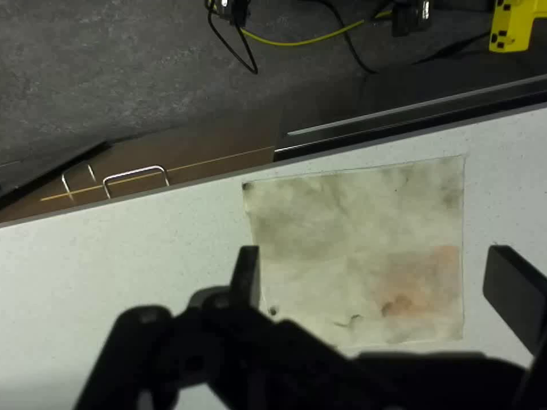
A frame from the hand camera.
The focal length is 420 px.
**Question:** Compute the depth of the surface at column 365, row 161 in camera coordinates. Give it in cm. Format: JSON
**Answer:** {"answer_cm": 53.9}

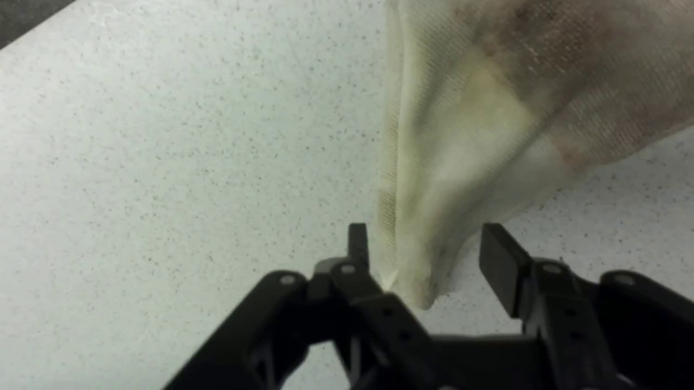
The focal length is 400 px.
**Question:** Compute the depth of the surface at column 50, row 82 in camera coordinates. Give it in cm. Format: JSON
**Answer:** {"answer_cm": 25.9}

